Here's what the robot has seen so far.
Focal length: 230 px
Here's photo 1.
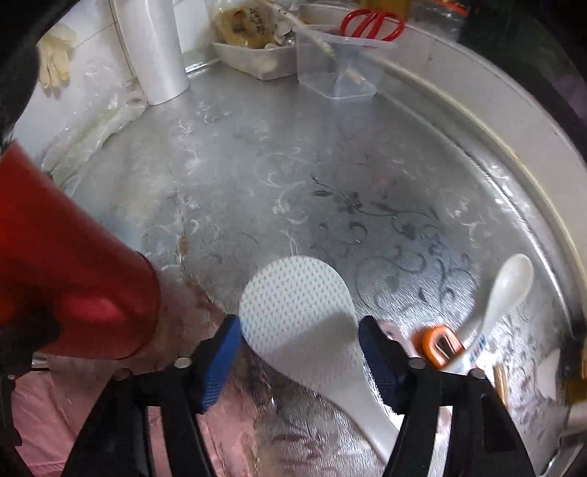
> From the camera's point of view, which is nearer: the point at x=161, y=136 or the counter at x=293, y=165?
counter at x=293, y=165
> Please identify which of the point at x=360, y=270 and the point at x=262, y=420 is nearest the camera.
point at x=262, y=420
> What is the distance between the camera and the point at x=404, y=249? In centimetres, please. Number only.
15
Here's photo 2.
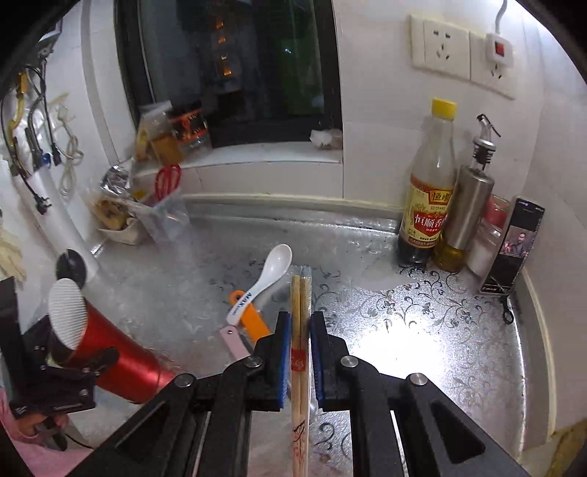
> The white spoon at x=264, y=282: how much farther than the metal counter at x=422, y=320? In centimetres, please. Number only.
6
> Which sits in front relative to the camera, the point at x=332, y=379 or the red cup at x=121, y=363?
point at x=332, y=379
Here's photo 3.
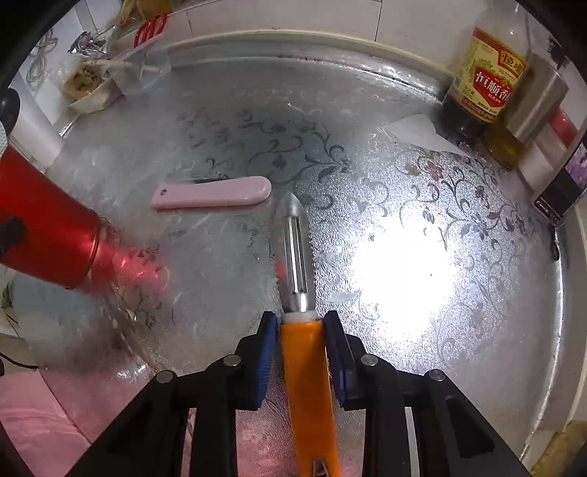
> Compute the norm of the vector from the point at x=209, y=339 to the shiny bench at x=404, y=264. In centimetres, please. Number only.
13
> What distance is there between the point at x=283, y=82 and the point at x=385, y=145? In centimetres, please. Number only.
15
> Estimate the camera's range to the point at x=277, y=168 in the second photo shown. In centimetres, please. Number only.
38
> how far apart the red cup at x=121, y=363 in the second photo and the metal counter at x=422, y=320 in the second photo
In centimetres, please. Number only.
37
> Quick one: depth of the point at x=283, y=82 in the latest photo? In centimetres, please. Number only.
21
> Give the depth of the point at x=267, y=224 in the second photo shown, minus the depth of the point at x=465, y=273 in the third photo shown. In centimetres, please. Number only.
30
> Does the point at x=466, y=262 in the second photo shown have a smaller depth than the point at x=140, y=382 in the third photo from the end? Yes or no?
No
